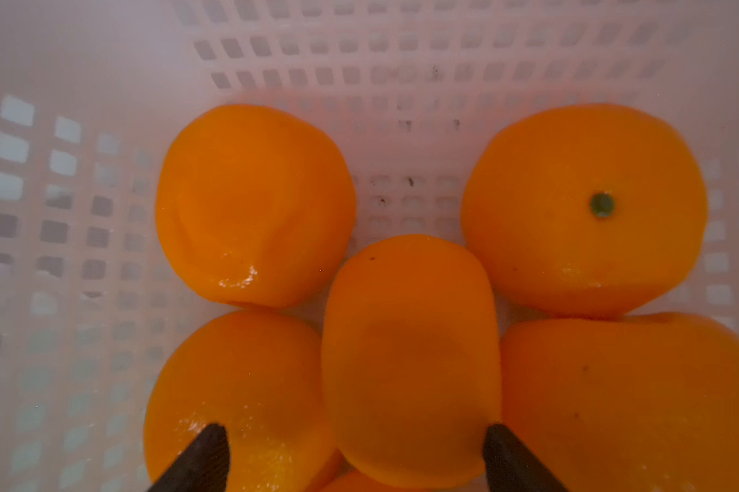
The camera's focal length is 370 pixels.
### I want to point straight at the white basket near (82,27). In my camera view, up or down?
up

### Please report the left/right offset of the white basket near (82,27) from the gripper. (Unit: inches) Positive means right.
-3.4

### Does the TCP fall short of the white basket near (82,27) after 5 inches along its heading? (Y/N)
N

